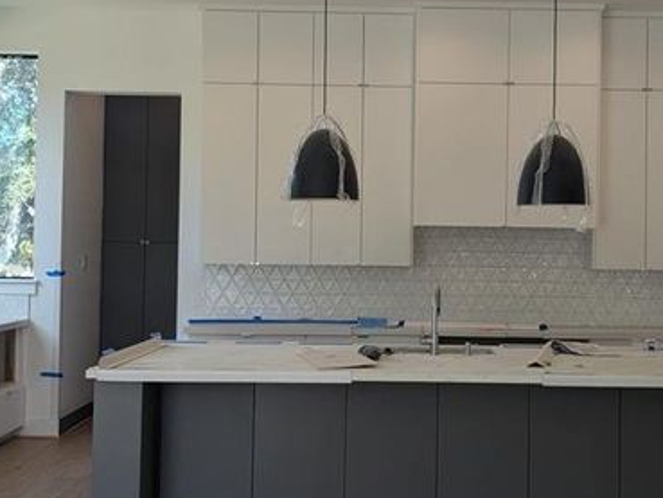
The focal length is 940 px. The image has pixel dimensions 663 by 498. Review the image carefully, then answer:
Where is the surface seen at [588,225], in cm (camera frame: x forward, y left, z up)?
(567, -159, 14)

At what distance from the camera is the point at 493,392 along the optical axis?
431cm

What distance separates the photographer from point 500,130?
248 inches

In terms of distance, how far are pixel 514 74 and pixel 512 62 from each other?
9cm

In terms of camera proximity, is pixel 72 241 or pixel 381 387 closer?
pixel 381 387

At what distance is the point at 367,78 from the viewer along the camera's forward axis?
649 centimetres

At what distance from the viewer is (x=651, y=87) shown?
636 centimetres

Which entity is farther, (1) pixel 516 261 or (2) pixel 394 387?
(1) pixel 516 261

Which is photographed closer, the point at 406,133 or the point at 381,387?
the point at 381,387

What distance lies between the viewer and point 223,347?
489 centimetres

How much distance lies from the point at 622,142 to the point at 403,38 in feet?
5.58

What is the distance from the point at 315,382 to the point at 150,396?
77 cm

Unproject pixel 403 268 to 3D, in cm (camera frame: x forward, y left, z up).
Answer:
(678, -53, -14)

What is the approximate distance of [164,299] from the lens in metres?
8.00

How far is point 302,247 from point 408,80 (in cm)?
138

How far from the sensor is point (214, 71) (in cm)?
657

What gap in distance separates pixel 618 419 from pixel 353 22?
11.4 ft

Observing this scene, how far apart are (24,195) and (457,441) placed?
4112 mm

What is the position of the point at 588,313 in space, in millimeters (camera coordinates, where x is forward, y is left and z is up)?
(6641, -1864, -469)

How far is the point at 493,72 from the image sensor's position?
248 inches

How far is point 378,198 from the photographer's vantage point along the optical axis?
650 cm
